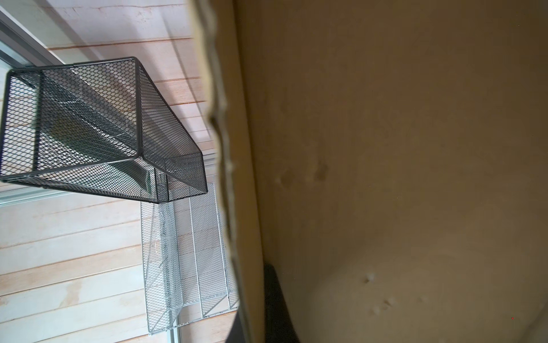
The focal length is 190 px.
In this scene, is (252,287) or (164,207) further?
(164,207)

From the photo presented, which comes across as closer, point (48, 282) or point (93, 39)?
point (93, 39)

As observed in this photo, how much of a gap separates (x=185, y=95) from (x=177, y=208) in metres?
0.379

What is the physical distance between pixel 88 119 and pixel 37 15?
108 millimetres

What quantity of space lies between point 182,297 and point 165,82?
54.5 centimetres

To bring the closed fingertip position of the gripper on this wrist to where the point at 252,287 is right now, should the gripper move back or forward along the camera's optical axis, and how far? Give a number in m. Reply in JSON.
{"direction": "back", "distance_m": 0.027}

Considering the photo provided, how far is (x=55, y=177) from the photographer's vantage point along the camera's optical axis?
0.670 feet

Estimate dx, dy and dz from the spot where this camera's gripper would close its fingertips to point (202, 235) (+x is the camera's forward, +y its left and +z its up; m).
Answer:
(0.519, 0.185, -0.153)

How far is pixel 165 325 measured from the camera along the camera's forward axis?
0.534 metres

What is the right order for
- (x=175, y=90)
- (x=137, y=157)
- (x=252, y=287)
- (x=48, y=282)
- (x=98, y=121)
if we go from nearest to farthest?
(x=252, y=287) < (x=137, y=157) < (x=98, y=121) < (x=175, y=90) < (x=48, y=282)

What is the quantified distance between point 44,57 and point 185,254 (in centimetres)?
53.3

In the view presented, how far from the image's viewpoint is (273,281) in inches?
3.10

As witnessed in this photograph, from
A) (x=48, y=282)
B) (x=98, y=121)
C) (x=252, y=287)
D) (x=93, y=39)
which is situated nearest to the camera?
(x=252, y=287)

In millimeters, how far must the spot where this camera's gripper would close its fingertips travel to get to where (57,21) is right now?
326

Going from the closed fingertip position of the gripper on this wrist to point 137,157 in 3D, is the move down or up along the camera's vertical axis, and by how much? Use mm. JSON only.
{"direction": "up", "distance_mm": 60}

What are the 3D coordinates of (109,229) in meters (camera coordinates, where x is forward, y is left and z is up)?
(0.605, 0.477, -0.183)

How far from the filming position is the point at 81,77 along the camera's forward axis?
21.4 centimetres

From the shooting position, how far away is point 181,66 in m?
0.300

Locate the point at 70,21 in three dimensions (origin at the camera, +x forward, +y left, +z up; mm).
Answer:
(215, 214, 155)

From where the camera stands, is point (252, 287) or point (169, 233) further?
point (169, 233)

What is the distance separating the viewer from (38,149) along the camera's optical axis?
0.190m

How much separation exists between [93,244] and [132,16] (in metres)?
0.652

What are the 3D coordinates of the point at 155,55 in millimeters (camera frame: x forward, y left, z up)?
(275, 150, 151)

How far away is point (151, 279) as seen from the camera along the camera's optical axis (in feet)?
1.808

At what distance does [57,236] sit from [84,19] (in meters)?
0.671

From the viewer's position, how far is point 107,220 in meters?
0.609

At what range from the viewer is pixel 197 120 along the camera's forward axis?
45.1 centimetres
